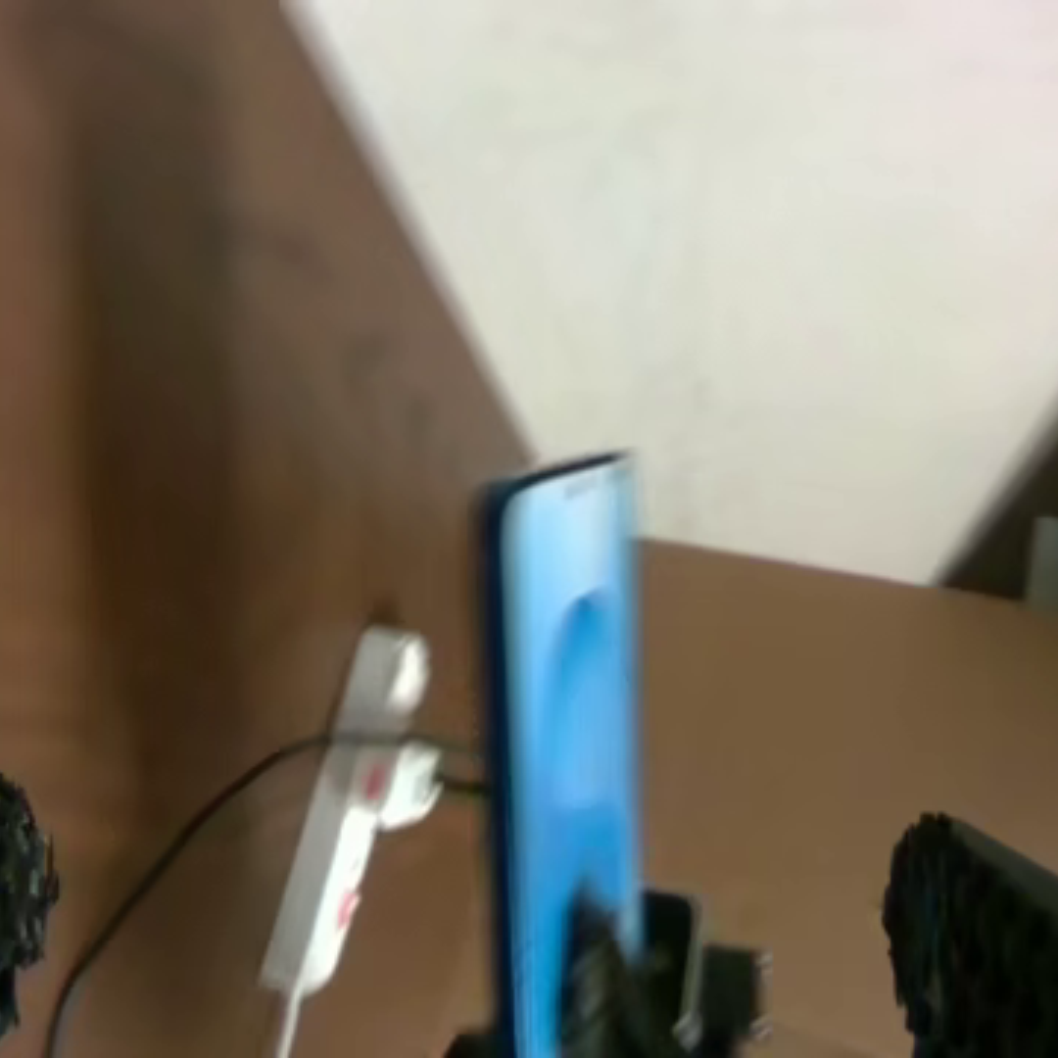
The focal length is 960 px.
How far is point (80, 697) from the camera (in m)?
0.346
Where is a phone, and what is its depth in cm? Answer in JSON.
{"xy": [562, 512], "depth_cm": 19.0}
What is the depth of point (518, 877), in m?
0.185
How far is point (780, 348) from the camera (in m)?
0.557
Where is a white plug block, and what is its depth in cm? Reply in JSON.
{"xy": [386, 689], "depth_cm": 56.2}
